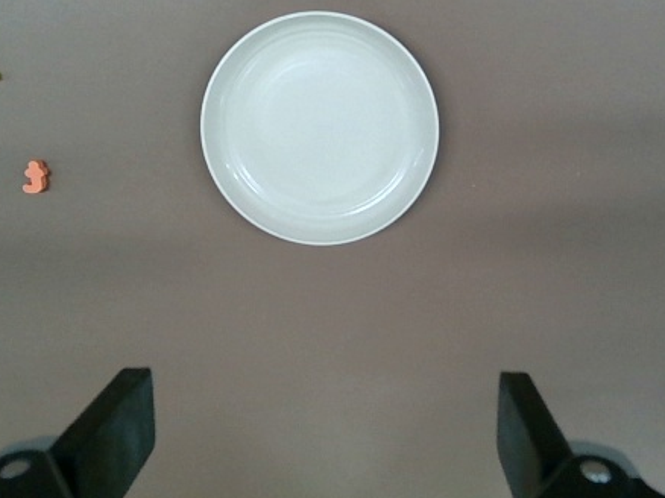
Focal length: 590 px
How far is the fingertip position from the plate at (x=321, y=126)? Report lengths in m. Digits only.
0.359
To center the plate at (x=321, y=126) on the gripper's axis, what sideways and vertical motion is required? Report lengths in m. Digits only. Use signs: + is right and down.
[-0.028, -0.057]
